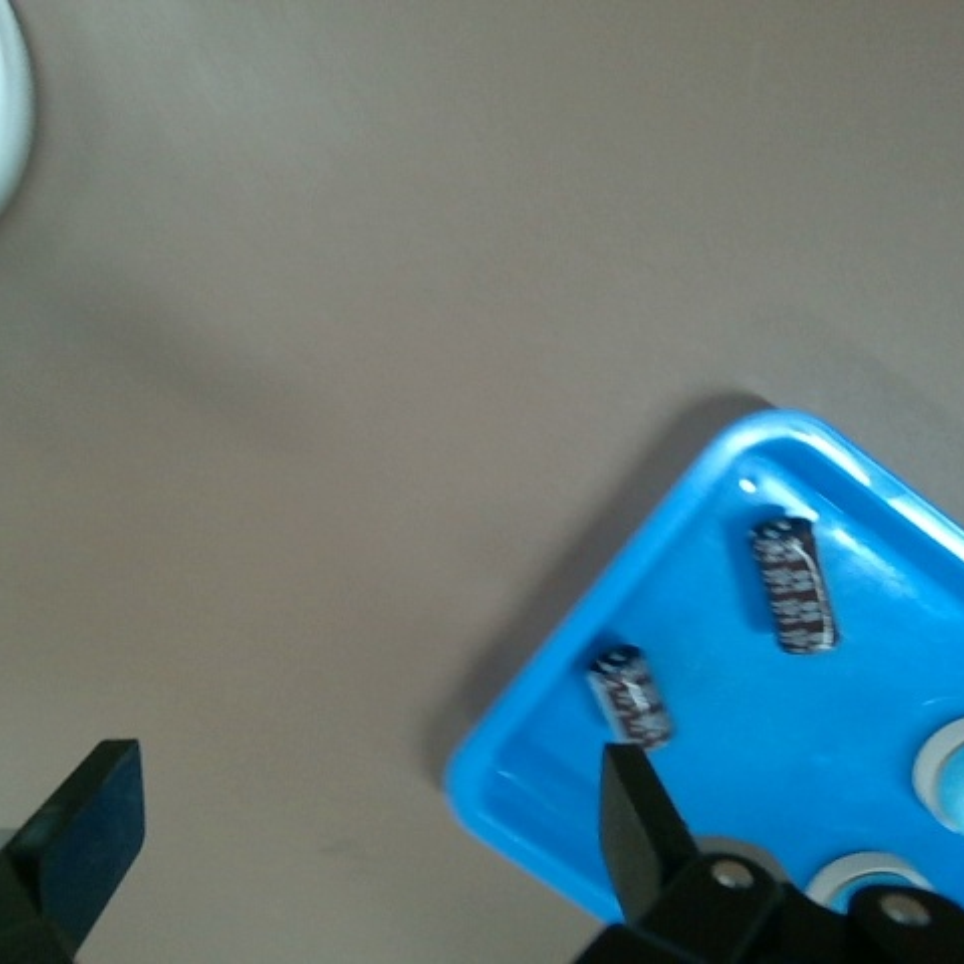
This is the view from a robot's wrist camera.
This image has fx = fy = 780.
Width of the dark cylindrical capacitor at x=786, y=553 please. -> The dark cylindrical capacitor at x=786, y=553: about 2.5 centimeters.
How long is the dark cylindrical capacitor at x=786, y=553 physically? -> It's about 6.5 centimeters long.
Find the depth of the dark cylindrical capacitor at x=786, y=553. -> I'd estimate 35.7 centimeters.
